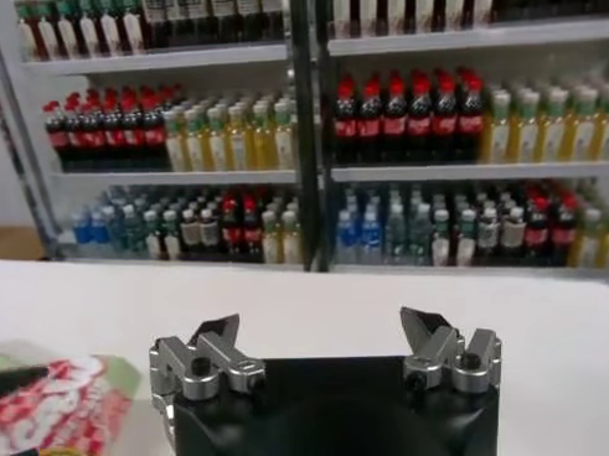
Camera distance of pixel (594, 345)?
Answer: 16.4 inches
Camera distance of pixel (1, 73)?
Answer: 79.2 inches
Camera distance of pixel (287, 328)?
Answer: 18.8 inches
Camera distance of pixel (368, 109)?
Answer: 47.3 inches
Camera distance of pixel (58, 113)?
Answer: 54.6 inches
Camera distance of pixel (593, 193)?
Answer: 50.0 inches
